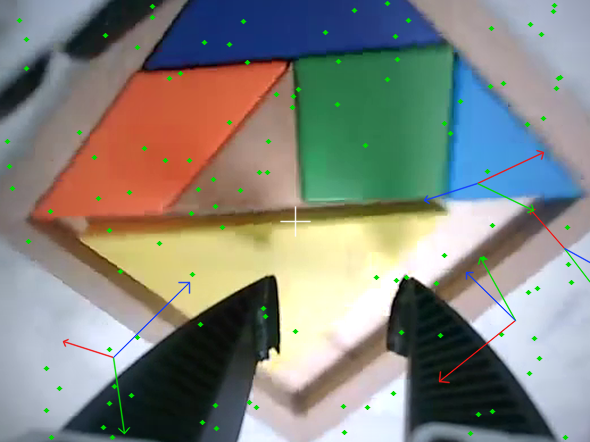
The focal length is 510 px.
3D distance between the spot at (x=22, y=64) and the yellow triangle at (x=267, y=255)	8.3 centimetres.
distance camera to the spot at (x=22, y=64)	13.4 centimetres.
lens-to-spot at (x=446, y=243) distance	15.3 centimetres.
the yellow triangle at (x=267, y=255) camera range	15.3 centimetres.
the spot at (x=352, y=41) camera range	12.8 centimetres.
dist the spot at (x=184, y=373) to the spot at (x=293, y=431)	9.4 centimetres.
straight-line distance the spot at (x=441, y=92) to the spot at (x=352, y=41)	2.6 centimetres.
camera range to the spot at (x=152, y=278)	15.8 centimetres.
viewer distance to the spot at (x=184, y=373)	9.5 centimetres.
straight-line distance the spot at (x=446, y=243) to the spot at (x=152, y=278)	9.0 centimetres.
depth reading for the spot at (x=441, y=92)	13.2 centimetres.
